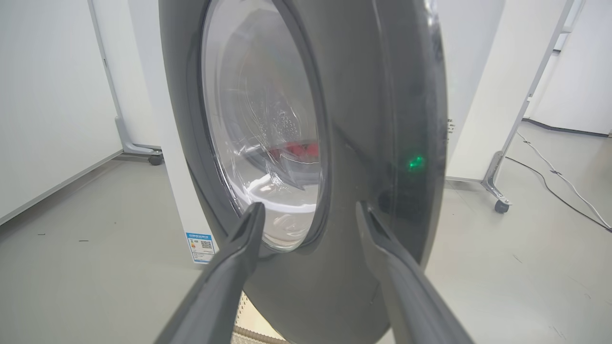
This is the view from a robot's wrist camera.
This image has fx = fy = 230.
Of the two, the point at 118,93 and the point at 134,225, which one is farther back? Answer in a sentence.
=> Of the point at 118,93 and the point at 134,225, the camera is farther from the point at 118,93.
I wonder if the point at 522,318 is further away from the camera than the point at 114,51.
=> nope
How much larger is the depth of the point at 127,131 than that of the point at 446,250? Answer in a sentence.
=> Compared with the point at 446,250, the point at 127,131 is farther from the lens by 13.0 in.
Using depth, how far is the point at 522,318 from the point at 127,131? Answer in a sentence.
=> As the crow flies, the point at 522,318 to the point at 127,131 is 65.6 in.
